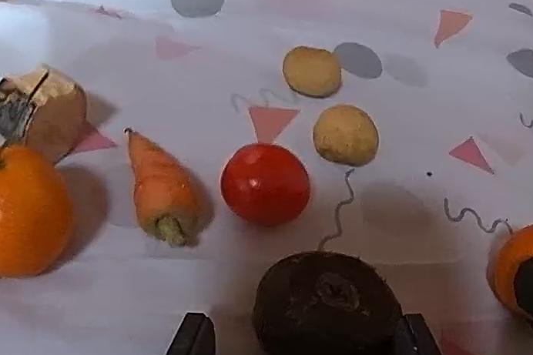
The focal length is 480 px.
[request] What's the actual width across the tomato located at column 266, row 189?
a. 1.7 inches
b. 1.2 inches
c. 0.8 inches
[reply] b
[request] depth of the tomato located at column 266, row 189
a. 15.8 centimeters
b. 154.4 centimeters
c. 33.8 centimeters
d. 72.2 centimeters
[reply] a
